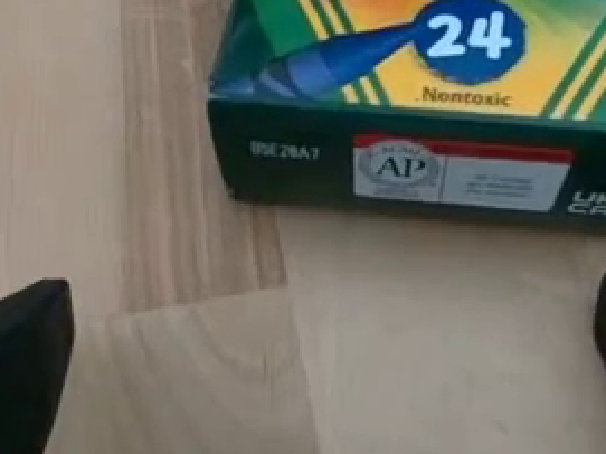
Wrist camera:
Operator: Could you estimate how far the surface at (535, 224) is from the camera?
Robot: 4.6 in.
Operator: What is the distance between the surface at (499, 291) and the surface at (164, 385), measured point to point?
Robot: 2.2 in.
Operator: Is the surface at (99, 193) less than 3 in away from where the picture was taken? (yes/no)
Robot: No.
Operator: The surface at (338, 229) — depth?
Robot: 4.9 in.
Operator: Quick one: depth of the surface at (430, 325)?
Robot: 4.6 in.
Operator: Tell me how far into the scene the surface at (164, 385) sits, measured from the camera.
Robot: 4.5 in.
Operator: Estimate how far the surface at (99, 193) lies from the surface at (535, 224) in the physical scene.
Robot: 3.0 in.
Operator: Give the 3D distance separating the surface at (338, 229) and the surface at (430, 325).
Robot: 0.9 in.
